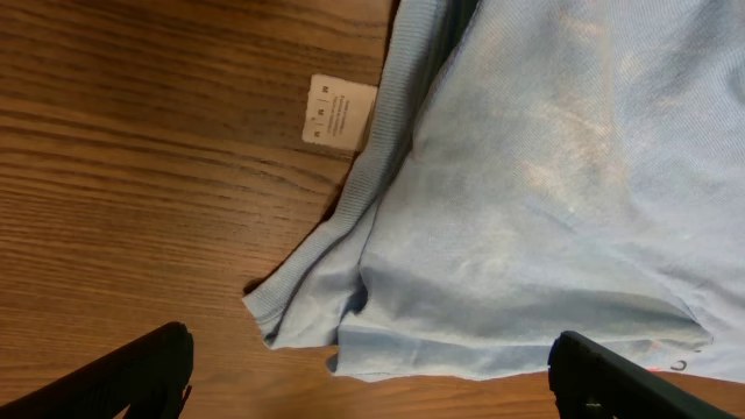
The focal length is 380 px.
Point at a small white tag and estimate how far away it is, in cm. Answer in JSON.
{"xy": [340, 98], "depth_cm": 14.0}
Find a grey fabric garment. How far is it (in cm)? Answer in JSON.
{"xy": [554, 225], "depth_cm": 18.3}
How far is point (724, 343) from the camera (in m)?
0.26
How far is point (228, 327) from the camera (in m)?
0.21
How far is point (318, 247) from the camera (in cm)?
18.0
